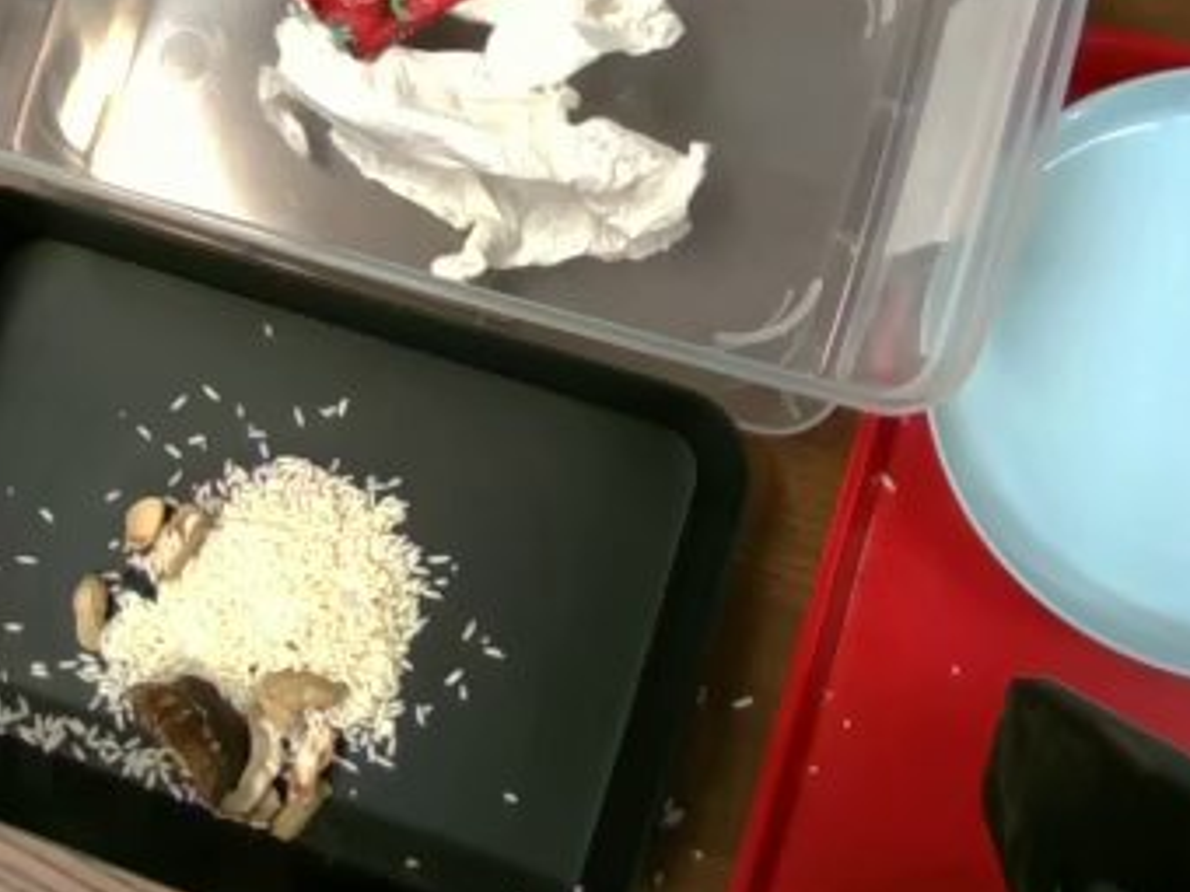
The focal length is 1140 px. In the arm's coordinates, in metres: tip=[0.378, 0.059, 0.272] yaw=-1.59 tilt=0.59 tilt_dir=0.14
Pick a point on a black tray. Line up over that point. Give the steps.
Black tray: at (565, 466)
Where the gripper would land: (534, 549)
Error right in the image ≈ 0.010 m
Error up in the image ≈ 0.027 m
Image right, in the arm's axes = (cos(yaw), sin(yaw)) = (cos(-1.59), sin(-1.59)) = (-0.019, -1.000)
Image up, in the arm's axes = (-sin(yaw), cos(yaw)) = (1.000, -0.019)
Move = error right × image right + error up × image up = 0.010 × (-0.019, -1.000) + 0.027 × (1.000, -0.019) = (0.027, -0.011) m
New position = tip + move = (0.378, 0.059) + (0.027, -0.011) = (0.405, 0.048) m
Distance to move = √(0.027² + (-0.011)²) = 0.029 m
Lined up to begin with (within 0.02 m)? 0.029 ≥ 0.02, so no
